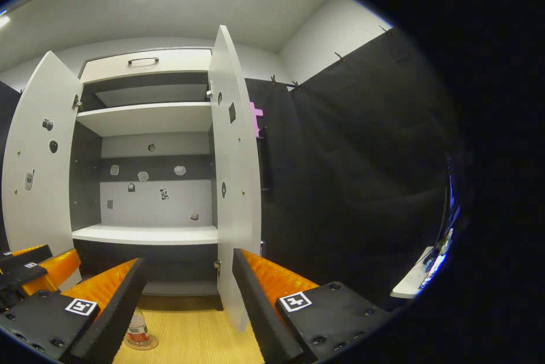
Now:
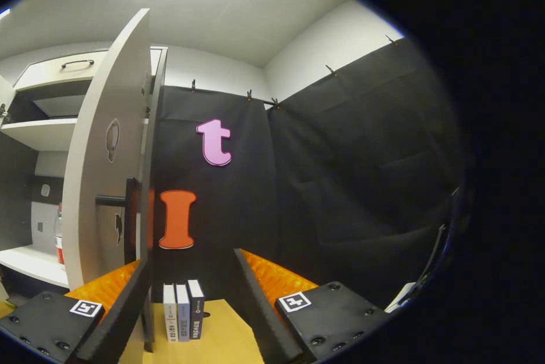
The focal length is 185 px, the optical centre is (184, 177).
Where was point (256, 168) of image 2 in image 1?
[288, 141]
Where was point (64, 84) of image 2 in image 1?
[132, 77]
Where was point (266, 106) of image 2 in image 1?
[289, 88]
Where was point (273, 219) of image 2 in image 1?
[306, 184]
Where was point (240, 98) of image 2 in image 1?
[266, 83]
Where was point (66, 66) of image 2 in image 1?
[132, 62]
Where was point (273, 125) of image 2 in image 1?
[297, 104]
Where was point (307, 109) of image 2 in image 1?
[324, 89]
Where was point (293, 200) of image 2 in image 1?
[321, 167]
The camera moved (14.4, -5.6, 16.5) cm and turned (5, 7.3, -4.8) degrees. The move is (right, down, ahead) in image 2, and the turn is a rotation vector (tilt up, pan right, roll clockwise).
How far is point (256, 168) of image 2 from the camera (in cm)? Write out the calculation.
Same point in image 1: (288, 141)
Lens distortion: too large to triangulate
Estimated depth ≈ 94.6 cm
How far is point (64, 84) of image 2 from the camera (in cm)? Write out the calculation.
Same point in image 1: (132, 77)
Lens distortion: too large to triangulate
Estimated depth ≈ 40.6 cm
